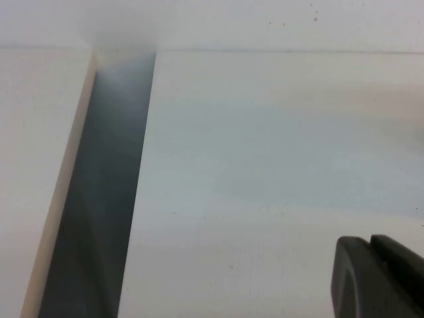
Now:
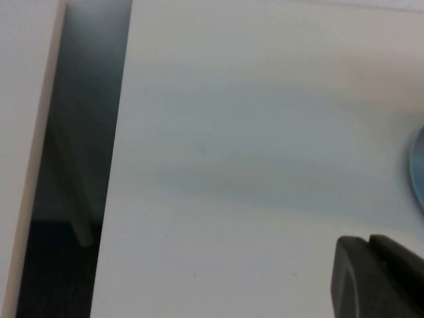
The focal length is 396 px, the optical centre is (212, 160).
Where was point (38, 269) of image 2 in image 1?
out of view
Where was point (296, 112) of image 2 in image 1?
[318, 123]
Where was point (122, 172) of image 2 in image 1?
[149, 177]
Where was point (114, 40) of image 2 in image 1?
[137, 98]
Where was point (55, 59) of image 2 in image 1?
[84, 100]
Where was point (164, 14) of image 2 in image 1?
[183, 62]
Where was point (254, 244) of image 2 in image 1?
[293, 232]
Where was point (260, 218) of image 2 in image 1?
[296, 209]
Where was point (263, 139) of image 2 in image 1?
[288, 145]
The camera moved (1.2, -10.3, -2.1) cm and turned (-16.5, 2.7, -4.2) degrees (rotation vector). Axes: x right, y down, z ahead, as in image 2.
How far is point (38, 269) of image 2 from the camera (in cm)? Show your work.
Match in image 1: out of view, so can't triangulate
Depth ≈ 100.0 cm
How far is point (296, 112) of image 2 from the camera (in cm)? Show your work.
Match in image 1: (318, 123)
Lens distortion: small
Without the rotation = (318, 123) rotated by (16.5, -2.7, 4.2) degrees = (312, 11)
Disparity in y = 11 − 112 = -101 px
Pixels from centre = 11 − 160 = -149 px
Depth = (focal length × move down − pixels from centre × move ahead) ÷ disparity = (396 × (-10.3) − (-149) × (-2.1)) ÷ (-101) = (-4078.8 − 312.9) ÷ (-101) = -4391.7 ÷ (-101) = 43.5 cm
